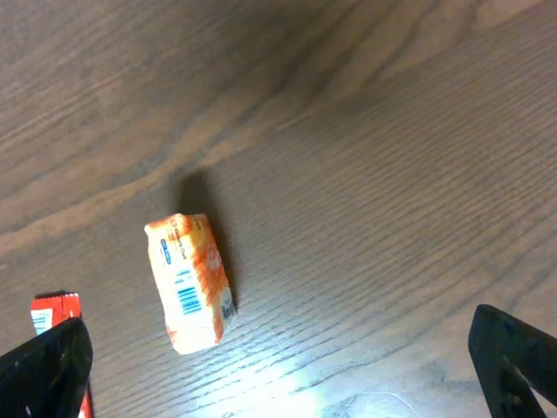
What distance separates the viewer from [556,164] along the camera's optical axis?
0.244 m

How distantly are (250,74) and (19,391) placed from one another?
0.229 m

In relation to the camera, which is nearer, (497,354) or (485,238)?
(497,354)

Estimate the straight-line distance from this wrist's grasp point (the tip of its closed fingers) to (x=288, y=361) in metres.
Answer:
0.172

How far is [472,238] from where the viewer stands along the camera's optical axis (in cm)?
24.6

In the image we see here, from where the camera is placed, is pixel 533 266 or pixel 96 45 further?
pixel 96 45

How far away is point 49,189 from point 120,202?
54 mm

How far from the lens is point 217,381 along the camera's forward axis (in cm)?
25.5

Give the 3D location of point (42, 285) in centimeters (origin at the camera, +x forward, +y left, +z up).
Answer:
(26.5, 16.9, -5.4)

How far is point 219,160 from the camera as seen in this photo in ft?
0.847

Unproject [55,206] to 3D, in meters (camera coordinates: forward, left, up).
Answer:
(0.265, 0.160, 0.002)

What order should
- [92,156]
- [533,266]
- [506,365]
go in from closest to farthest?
[506,365]
[533,266]
[92,156]

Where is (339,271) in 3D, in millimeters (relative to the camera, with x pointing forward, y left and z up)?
(251, -40, -41)

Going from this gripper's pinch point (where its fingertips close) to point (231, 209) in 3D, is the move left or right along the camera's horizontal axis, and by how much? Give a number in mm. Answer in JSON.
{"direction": "left", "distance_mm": 30}

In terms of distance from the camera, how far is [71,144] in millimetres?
265

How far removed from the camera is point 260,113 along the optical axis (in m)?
0.257

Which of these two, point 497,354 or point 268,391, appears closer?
point 497,354

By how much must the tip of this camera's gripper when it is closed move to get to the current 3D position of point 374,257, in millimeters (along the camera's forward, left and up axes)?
(155, -65, 3)

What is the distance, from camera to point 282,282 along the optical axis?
0.254 m

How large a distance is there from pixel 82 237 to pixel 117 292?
0.046 metres

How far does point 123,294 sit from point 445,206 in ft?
0.742

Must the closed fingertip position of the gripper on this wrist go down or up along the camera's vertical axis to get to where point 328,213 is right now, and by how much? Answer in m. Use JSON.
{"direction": "up", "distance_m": 0.032}

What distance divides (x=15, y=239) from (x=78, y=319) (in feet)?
0.740

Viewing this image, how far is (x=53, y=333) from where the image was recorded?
0.267ft

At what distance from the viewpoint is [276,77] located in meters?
0.257

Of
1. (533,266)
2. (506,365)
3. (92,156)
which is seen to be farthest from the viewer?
(92,156)

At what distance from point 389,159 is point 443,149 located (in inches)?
1.42
